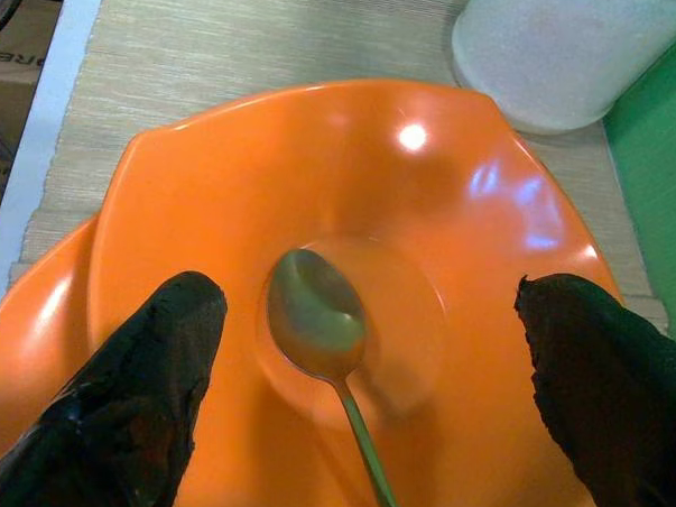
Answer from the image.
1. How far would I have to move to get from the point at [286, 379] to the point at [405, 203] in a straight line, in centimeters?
8.6 centimeters
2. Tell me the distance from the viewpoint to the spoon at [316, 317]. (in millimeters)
179 millimeters
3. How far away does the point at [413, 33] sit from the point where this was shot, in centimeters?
26.9 centimeters
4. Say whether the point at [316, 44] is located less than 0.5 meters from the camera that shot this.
yes
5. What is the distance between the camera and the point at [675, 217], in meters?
0.213 meters
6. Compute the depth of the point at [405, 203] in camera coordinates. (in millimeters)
192 millimeters
